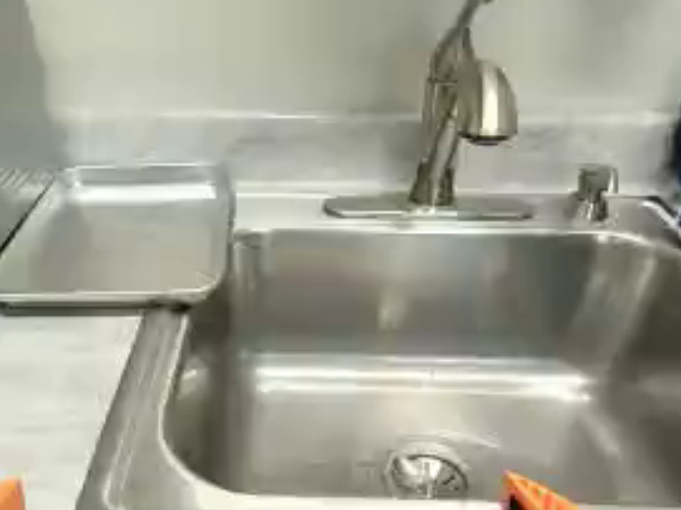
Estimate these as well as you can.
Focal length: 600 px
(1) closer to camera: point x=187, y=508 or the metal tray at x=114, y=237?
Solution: point x=187, y=508
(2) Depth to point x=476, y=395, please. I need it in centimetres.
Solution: 78.1
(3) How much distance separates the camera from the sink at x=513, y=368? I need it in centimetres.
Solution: 80.5
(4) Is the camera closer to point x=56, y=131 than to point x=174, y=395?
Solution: No.
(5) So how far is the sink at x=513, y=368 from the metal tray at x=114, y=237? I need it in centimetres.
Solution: 53.0
